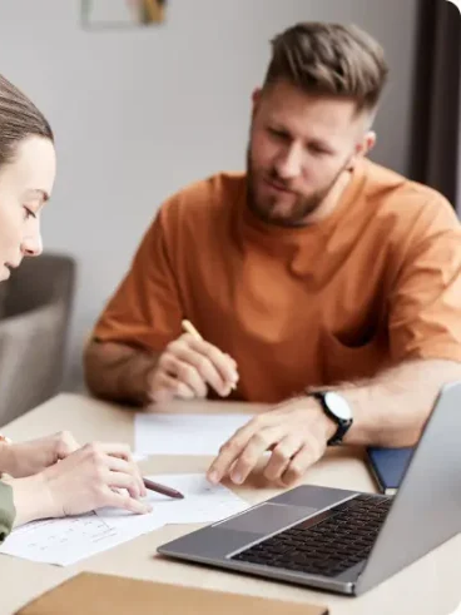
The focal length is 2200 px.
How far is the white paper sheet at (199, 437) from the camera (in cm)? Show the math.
Edge pixels: (134, 419), (250, 419)
True size ≈ 13.9 cm
Size in the image = 250 − 134 = 116 px
Depth = focal length × true size / size in the image = 2200 × 13.9 / 116 = 263.6 cm
